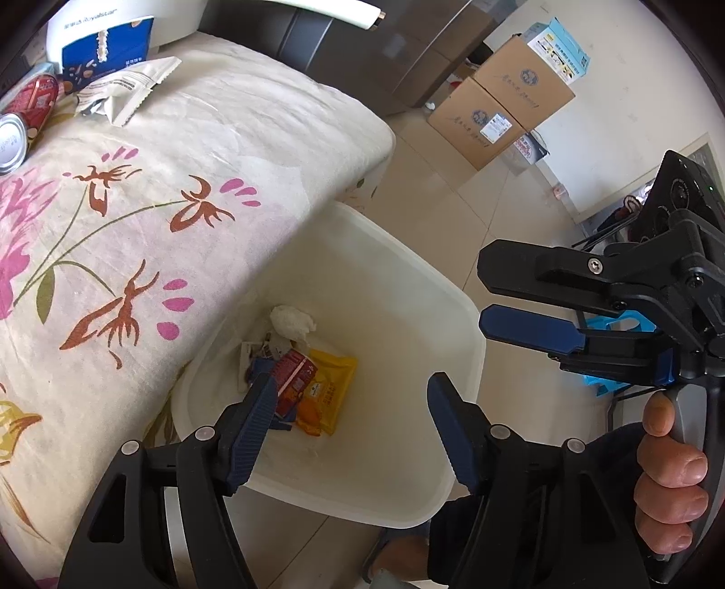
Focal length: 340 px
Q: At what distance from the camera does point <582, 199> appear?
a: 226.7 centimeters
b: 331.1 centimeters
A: a: 226.7 centimeters
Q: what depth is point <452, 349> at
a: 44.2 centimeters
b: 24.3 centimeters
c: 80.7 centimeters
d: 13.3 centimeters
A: b: 24.3 centimeters
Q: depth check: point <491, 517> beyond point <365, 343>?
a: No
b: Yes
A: a: No
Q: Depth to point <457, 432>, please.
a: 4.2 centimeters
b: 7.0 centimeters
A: b: 7.0 centimeters
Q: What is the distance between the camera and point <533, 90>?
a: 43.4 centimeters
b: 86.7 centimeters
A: b: 86.7 centimeters
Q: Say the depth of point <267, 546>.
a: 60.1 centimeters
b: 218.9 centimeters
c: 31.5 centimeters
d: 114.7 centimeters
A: c: 31.5 centimeters
